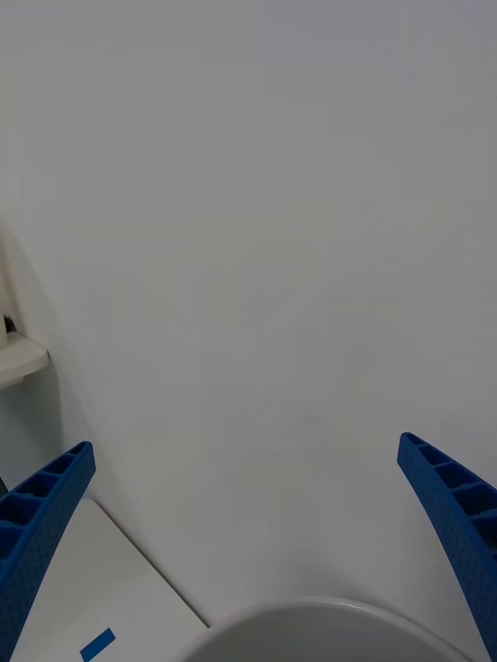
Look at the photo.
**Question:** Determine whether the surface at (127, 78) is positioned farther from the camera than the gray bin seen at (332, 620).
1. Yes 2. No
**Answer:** 1. Yes

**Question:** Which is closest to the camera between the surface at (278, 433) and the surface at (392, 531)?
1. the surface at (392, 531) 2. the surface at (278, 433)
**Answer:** 1. the surface at (392, 531)

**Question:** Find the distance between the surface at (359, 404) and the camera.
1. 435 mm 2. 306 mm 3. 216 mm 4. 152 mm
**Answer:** 3. 216 mm

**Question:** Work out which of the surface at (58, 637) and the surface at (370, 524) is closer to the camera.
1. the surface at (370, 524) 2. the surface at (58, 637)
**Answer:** 1. the surface at (370, 524)

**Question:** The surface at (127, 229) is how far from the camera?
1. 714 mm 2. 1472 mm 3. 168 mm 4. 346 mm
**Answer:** 4. 346 mm

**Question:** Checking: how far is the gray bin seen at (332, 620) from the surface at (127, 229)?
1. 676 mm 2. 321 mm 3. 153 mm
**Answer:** 2. 321 mm

